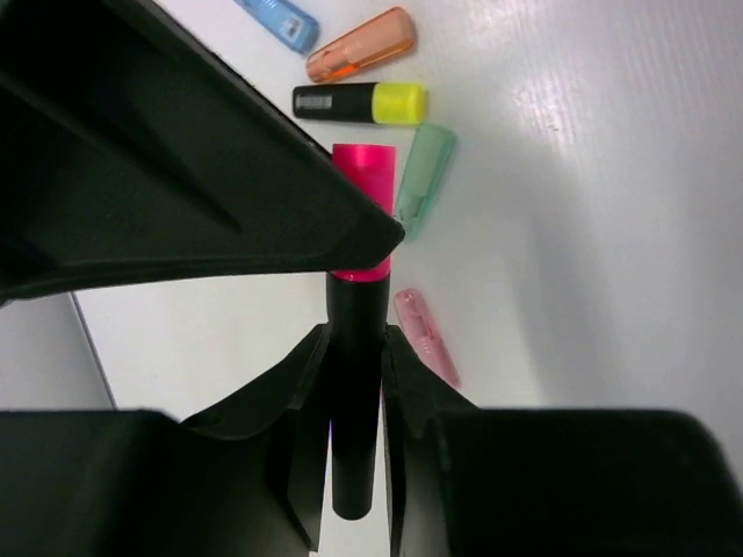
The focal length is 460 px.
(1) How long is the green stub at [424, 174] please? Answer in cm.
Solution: It comes to about 7.6 cm.
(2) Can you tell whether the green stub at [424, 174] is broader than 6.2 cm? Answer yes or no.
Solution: No.
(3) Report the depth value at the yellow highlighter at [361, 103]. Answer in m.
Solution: That's 0.317 m.
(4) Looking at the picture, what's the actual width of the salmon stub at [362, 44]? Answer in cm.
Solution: I'd estimate 2.8 cm.
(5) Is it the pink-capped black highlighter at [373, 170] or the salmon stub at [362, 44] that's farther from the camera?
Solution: It would be the salmon stub.
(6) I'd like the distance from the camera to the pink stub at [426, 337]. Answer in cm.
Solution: It's roughly 33.9 cm from the lens.
